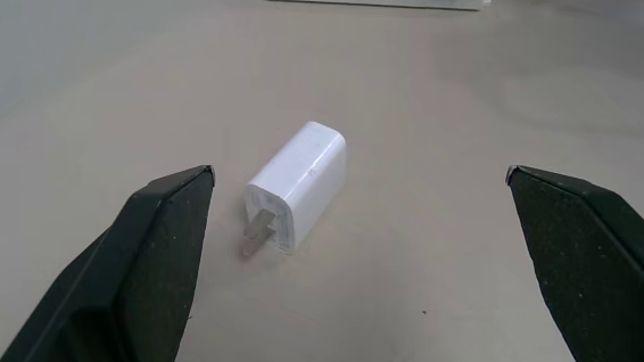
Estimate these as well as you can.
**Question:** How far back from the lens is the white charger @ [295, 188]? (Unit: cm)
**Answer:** 17.9 cm

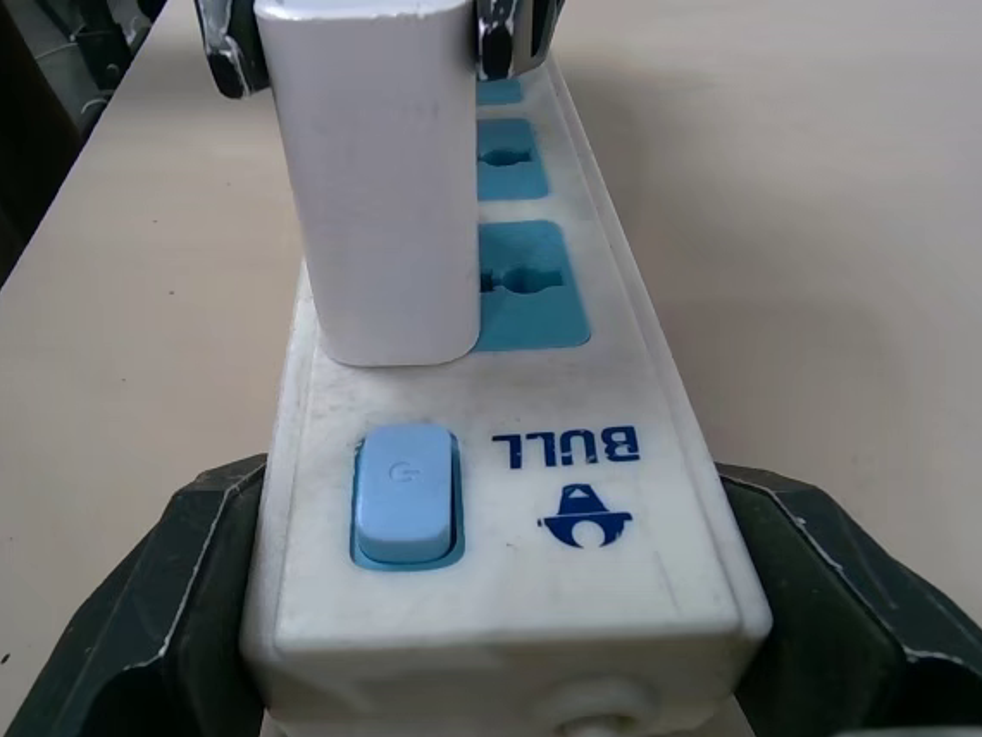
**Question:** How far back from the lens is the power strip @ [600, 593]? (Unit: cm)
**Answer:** 6.9 cm

